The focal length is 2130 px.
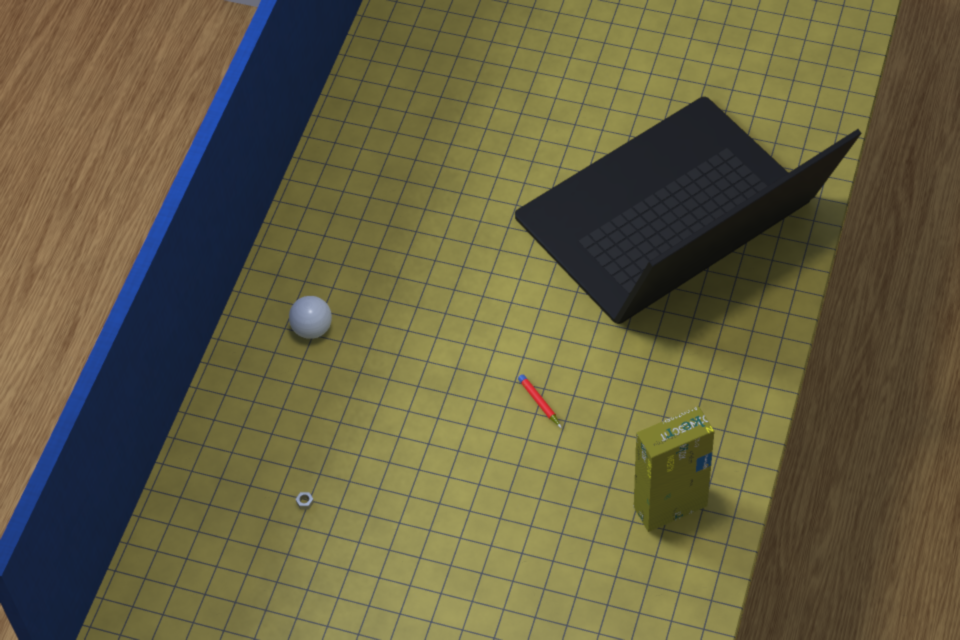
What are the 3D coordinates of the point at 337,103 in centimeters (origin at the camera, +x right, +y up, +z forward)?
(-20.5, 31.2, 307.6)

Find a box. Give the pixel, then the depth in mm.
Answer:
(673, 468), 2554 mm

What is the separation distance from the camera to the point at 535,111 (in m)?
3.052

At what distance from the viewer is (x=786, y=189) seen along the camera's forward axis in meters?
2.747

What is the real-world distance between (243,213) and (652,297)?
1.836 feet

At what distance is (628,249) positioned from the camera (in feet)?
9.482

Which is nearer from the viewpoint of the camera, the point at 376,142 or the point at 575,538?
the point at 575,538

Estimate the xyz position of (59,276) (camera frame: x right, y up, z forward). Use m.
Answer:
(-0.758, 0.078, 3.844)

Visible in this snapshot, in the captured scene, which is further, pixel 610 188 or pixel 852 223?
pixel 852 223

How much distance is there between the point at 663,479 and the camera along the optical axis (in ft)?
8.413

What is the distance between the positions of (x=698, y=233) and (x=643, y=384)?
23.7cm

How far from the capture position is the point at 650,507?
2607mm

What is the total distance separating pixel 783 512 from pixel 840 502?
3.79 inches

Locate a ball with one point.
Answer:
[310, 317]

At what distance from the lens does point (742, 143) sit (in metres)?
2.988

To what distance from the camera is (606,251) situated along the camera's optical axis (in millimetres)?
2891

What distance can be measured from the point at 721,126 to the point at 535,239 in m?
0.323

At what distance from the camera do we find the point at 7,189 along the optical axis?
156.05 inches
